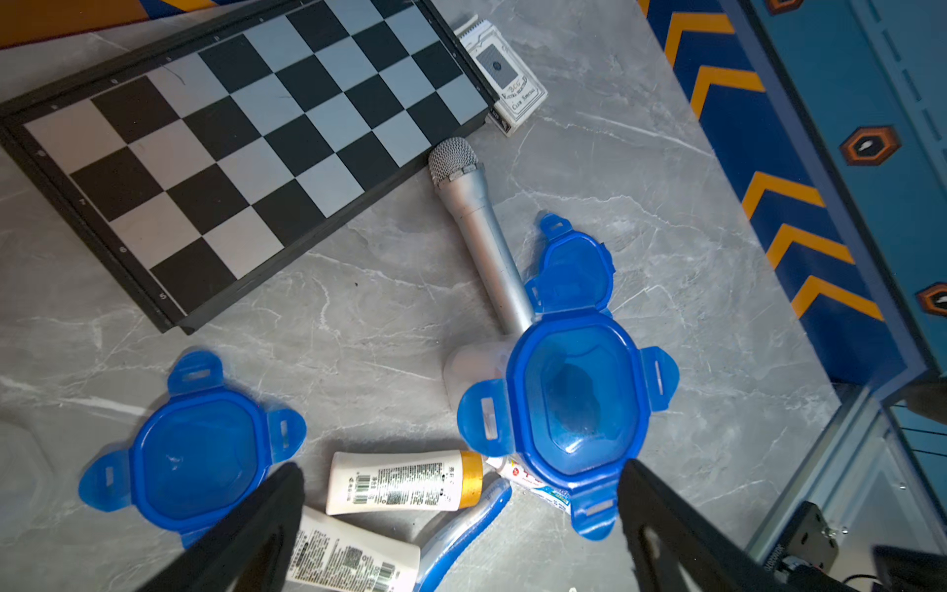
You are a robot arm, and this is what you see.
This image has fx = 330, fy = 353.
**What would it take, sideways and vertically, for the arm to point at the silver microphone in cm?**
Left 0.3 cm and up 4.1 cm

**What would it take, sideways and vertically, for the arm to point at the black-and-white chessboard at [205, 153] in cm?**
Left 17.8 cm and up 6.4 cm

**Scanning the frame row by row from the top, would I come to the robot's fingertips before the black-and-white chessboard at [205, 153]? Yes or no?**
No

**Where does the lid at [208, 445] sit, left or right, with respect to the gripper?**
Left

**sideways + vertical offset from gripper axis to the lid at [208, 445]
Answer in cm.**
Left 17.6 cm and down 10.5 cm

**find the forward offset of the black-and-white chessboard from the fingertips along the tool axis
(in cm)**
18.3 cm

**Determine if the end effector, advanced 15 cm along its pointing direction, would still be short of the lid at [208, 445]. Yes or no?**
No

